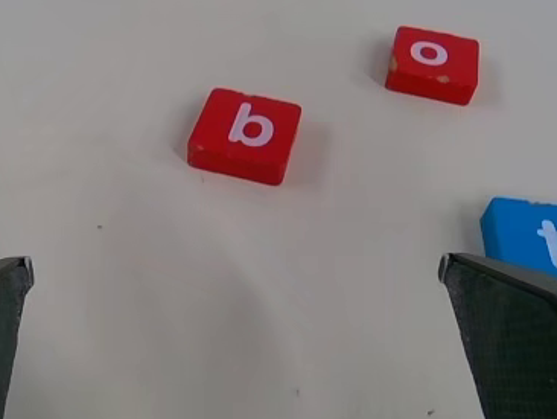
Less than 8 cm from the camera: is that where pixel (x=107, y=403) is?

no

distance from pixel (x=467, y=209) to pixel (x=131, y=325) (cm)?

approx. 11.0 cm

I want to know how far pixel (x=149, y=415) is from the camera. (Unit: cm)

approx. 14.3 cm

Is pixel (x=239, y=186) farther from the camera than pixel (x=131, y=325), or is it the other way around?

pixel (x=239, y=186)

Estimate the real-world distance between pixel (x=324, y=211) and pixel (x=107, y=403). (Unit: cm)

approx. 8.8 cm

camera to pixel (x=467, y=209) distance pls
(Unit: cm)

approx. 19.6 cm

